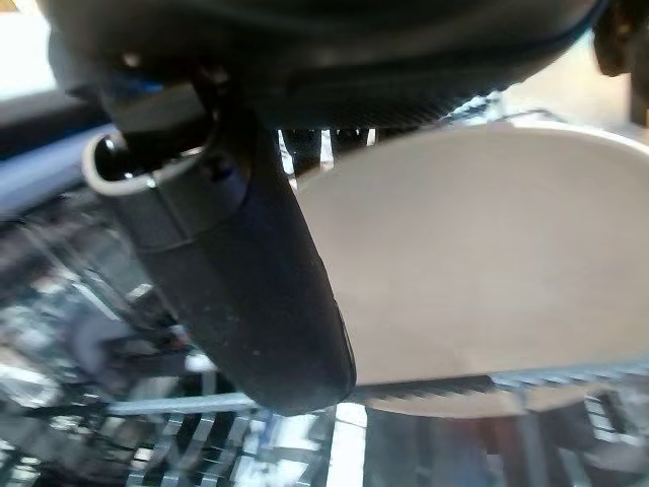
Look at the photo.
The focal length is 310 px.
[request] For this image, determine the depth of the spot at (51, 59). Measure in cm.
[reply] About 4.6cm.
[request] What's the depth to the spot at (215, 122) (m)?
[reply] Roughly 0.052m from the viewpoint.
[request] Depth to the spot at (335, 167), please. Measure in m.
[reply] The spot at (335, 167) sits about 0.124m away.
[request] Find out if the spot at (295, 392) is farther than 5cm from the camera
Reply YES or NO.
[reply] YES
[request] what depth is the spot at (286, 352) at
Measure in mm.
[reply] Roughly 76mm.
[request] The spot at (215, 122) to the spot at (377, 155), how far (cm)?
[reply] Straight line: 8.2cm.
